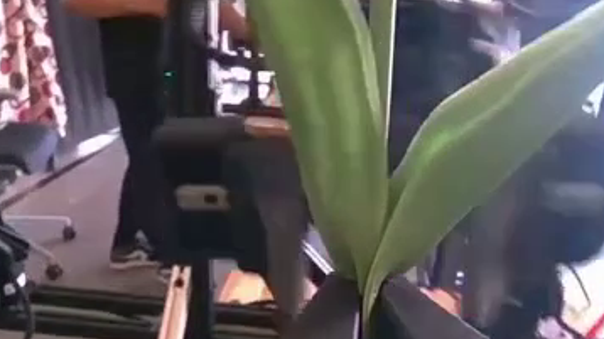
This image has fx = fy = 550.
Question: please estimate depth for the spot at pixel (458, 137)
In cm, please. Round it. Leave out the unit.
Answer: 10

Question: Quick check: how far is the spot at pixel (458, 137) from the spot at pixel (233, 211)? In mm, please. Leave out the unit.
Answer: 123

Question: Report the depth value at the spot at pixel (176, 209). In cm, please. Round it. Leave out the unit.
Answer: 22

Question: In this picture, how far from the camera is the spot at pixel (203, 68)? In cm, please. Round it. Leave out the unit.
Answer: 53

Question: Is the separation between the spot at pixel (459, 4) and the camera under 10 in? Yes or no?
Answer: Yes

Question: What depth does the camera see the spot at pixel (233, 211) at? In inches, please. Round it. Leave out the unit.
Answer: 8

